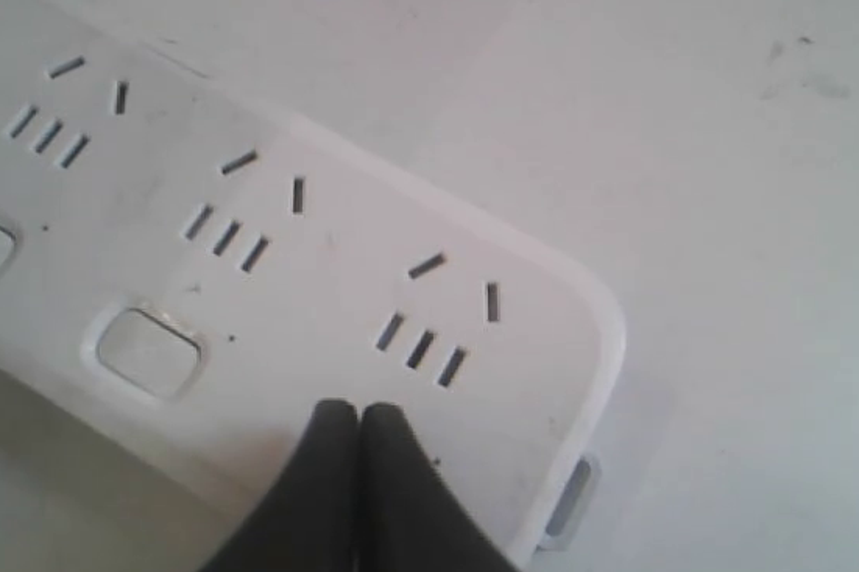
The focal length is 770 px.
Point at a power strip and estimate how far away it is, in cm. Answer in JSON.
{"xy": [170, 253], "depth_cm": 12.9}
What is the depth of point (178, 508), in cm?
14.5
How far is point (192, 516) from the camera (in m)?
0.145
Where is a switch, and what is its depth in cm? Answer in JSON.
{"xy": [139, 349], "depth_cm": 12.4}
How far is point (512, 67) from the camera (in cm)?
19.3
